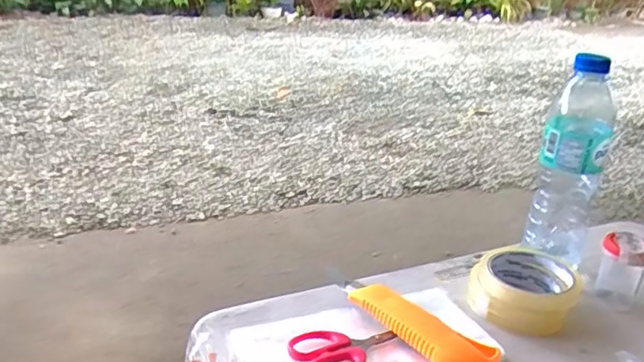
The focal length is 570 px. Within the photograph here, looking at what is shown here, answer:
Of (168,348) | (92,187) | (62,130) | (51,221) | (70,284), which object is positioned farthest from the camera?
(62,130)

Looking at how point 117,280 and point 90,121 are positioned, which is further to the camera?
point 90,121

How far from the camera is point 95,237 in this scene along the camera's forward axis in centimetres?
189.9

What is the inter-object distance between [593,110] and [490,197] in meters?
1.741

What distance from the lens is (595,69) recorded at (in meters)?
0.542

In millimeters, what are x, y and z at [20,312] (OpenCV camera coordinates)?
(-807, 353, 1523)

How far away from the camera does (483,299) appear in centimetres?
52.8

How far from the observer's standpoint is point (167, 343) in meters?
1.453

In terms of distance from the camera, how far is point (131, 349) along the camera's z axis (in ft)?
4.787

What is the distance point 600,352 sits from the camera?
489 millimetres

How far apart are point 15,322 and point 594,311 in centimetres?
144.9

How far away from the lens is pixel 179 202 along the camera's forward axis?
214.9cm

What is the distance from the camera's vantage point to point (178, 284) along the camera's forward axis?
1.710 metres

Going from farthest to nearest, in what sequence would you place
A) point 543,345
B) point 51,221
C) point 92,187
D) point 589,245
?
1. point 92,187
2. point 51,221
3. point 589,245
4. point 543,345

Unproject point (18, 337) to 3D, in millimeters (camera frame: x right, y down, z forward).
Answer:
(-772, 400, 1446)

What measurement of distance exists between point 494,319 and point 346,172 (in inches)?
80.75

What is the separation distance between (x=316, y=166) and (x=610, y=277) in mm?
2072

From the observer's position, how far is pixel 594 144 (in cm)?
53.7

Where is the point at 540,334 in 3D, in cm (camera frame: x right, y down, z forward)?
(19.5, 13.7, 50.7)

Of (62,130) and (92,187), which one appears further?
(62,130)

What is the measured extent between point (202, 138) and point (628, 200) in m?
1.976

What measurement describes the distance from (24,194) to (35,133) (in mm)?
506

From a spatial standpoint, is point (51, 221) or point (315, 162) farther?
point (315, 162)
